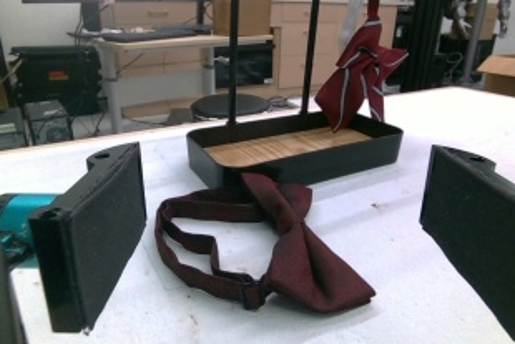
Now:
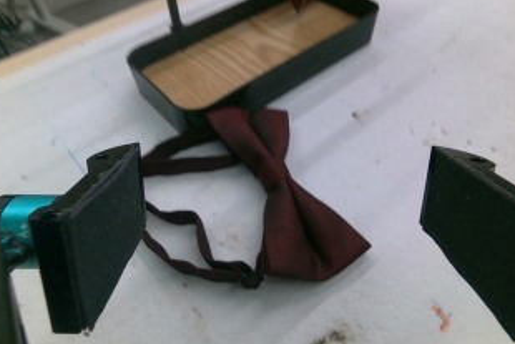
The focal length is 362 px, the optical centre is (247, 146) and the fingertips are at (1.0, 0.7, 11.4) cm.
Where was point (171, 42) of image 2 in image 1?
[224, 133]
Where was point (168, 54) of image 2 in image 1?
[219, 143]
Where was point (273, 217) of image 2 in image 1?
[282, 246]
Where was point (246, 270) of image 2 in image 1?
[249, 280]
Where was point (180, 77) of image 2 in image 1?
[225, 157]
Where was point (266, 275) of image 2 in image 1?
[268, 298]
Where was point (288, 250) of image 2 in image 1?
[292, 272]
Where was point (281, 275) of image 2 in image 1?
[281, 293]
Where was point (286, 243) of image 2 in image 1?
[291, 266]
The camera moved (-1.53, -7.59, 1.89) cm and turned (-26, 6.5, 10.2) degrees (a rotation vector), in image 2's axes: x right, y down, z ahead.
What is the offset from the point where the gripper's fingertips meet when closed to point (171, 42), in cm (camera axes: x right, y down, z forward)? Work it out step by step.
Same point in image 1: (224, 133)
Lens distortion: small
Without the rotation = (224, 133) rotated by (26, -6.5, -10.2) degrees = (158, -38)
Shift in y = -38 - 42 = -80 px
Pixels from centre = -38 - 146 = -184 px
Depth = (focal length · move down - pixels from centre · move ahead) / shift = (362 · (-7.59) - (-184) · 1.89) / (-80) = (-2747.58 - (-347.76)) / (-80) = -2399.82 / (-80) = 30.0 cm
Right of the camera = (x - centre x) · depth / focal length = (171 - 247) · 30.0 / 362 = -6.3 cm
Down from the camera = (y - centre y) · depth / focal length = (42 - 146) · 30.0 / 362 = -8.6 cm
From the fingertips = (right, down, depth) - fingertips = (-6.3, -8.6, 30.0) - (1.0, 0.7, 11.4) = (-7.3, -9.3, 18.6) cm
Is that point where the fingertips would close? no
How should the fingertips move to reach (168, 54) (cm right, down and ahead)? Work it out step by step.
Same point in image 1: (219, 143)
Lens distortion: small
Without the rotation = (219, 143) rotated by (26, -6.5, -10.2) degrees = (155, -25)
Shift in y = -25 - 54 = -79 px
Pixels from centre = -25 - 146 = -171 px
Depth = (focal length · move down - pixels from centre · move ahead) / shift = (362 · (-7.59) - (-171) · 1.89) / (-79) = (-2747.58 - (-323.19)) / (-79) = -2424.39 / (-79) = 30.7 cm
Right of the camera = (x - centre x) · depth / focal length = (168 - 247) · 30.7 / 362 = -6.7 cm
Down from the camera = (y - centre y) · depth / focal length = (54 - 146) · 30.7 / 362 = -7.8 cm
From the fingertips = (right, down, depth) - fingertips = (-6.7, -7.8, 30.7) - (1.0, 0.7, 11.4) = (-7.7, -8.5, 19.3) cm
Is that point where the fingertips would close? no
